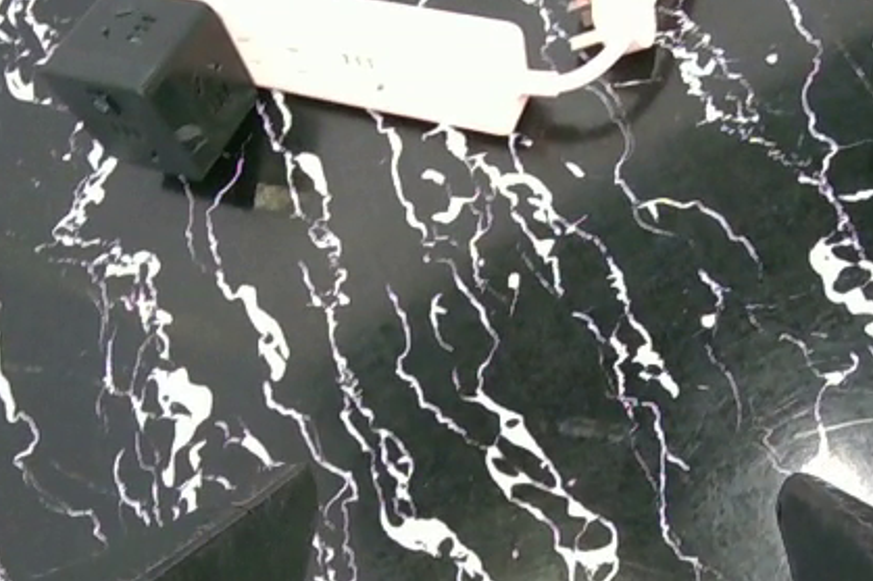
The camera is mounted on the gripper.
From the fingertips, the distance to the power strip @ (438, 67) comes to 272 mm.
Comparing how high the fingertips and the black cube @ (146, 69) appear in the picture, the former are lower.
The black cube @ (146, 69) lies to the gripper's left.
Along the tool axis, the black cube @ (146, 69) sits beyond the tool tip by 250 mm.
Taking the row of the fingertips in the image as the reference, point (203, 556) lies below it.
